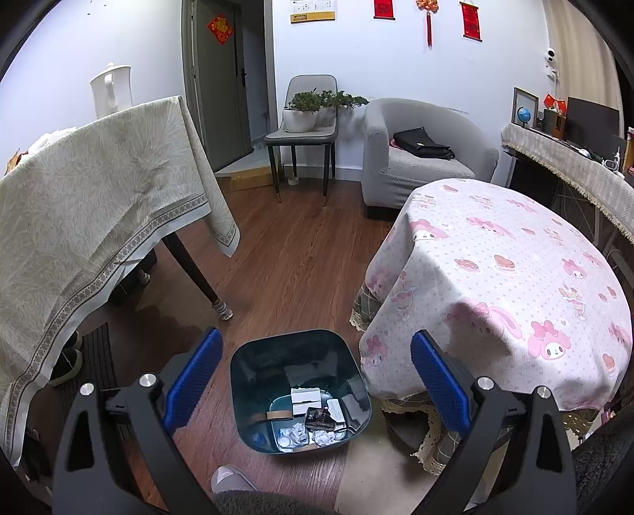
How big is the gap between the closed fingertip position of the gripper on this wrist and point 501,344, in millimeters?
172

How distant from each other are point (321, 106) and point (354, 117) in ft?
1.15

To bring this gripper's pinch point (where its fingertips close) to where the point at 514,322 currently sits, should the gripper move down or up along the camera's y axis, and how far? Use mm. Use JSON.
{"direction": "down", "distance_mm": 20}

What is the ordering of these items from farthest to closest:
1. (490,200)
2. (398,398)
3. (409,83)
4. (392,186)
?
(409,83) → (392,186) → (490,200) → (398,398)

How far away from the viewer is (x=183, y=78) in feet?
4.69

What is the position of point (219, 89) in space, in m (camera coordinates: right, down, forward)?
(-0.953, -1.737, 1.847)

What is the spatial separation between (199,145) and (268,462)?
2.548 ft

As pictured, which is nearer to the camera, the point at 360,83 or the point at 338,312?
the point at 338,312

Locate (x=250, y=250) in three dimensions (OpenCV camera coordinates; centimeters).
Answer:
(-30.6, -5.7, 113.5)

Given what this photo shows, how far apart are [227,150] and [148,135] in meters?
2.28

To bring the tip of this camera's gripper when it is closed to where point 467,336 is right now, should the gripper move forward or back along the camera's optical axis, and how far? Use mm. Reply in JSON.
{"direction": "forward", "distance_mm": 69}

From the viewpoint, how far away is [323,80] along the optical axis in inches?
51.30

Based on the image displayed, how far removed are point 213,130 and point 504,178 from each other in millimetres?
2550

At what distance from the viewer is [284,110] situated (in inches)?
49.26

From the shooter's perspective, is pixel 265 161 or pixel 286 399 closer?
pixel 286 399

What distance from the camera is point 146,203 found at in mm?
382

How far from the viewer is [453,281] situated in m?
0.21

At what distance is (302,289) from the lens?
932mm

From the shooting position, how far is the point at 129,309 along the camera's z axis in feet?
2.76

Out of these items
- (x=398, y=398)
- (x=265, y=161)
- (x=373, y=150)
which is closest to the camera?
(x=398, y=398)

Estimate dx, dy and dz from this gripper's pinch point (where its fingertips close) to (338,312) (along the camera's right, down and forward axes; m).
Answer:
(0.082, 0.139, 0.708)

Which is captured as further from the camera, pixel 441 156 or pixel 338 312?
pixel 441 156

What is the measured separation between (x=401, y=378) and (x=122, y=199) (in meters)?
0.52

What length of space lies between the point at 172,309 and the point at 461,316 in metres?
0.98

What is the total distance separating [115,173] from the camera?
289 millimetres

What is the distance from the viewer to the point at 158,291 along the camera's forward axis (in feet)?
3.04

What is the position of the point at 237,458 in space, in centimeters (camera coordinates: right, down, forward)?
(-19.8, 50.6, 45.1)
